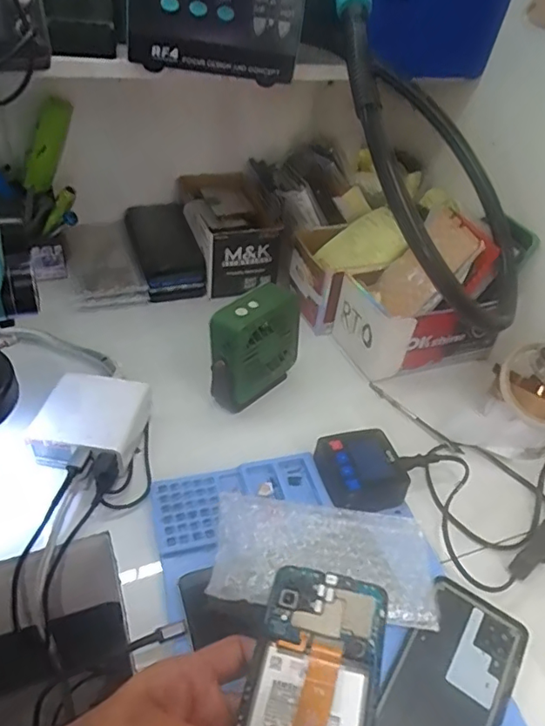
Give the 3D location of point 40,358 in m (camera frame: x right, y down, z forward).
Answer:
(-0.251, -0.005, 0.584)

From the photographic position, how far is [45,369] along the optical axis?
0.58 meters

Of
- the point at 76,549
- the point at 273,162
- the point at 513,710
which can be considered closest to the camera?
the point at 513,710

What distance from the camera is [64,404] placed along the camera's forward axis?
1.563 ft

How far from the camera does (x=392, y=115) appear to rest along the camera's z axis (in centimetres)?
70.4

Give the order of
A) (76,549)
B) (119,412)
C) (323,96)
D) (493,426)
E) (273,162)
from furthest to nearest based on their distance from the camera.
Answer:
(273,162) > (323,96) > (493,426) > (119,412) > (76,549)

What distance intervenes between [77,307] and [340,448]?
36.7 cm

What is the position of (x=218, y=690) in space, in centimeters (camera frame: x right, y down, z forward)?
(-3.0, 18.4, 30.3)

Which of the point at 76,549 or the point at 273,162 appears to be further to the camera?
the point at 273,162

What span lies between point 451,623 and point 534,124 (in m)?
0.53

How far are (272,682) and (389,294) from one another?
16.21 inches

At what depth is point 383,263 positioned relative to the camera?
2.100 ft

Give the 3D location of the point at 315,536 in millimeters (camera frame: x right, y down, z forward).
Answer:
(34, 138, 429)

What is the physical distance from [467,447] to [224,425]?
0.25 m

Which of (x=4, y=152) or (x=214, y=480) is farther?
(x=4, y=152)

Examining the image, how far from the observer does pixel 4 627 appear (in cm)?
46.8

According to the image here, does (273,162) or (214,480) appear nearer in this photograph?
(214,480)

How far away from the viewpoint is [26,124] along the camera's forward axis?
2.018 feet

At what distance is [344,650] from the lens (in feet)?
1.04

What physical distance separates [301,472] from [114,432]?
0.566 ft

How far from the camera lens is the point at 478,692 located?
37.4cm

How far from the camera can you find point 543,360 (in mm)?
527

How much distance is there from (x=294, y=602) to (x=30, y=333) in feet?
1.37
